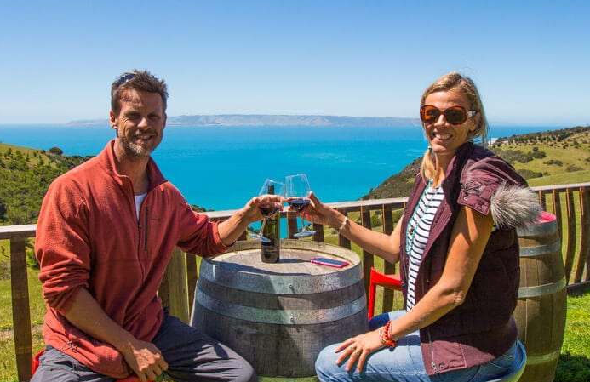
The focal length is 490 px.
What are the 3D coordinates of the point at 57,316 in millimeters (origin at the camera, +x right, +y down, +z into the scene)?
(-1182, 628, 2420)

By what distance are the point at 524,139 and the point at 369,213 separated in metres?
68.9

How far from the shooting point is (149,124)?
2712 millimetres

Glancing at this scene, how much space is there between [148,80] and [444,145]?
1652 millimetres

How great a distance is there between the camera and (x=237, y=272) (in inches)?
95.2

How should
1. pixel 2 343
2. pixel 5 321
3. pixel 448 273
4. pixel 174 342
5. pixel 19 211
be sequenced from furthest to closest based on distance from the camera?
pixel 19 211, pixel 5 321, pixel 2 343, pixel 174 342, pixel 448 273

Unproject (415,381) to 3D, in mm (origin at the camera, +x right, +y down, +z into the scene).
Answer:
(571, 901, 2284)

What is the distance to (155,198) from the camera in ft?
8.98

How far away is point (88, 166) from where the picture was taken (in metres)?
2.49

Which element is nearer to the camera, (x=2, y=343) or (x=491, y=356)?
(x=491, y=356)

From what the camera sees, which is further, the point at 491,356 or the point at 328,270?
the point at 328,270

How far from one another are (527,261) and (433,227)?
1.31 metres

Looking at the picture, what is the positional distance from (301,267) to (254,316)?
0.49 metres

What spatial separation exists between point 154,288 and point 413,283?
55.0 inches

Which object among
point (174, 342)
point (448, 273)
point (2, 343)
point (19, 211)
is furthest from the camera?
point (19, 211)

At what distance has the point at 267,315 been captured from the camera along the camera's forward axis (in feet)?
7.66

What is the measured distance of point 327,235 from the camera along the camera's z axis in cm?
1731

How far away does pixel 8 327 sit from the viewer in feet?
21.8

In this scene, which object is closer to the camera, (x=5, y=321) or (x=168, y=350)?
(x=168, y=350)

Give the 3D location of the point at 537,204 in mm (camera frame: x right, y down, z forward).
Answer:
(1075, 61, 2155)

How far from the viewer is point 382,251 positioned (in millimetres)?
3180

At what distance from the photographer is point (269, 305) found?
7.65 ft

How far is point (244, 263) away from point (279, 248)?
286mm
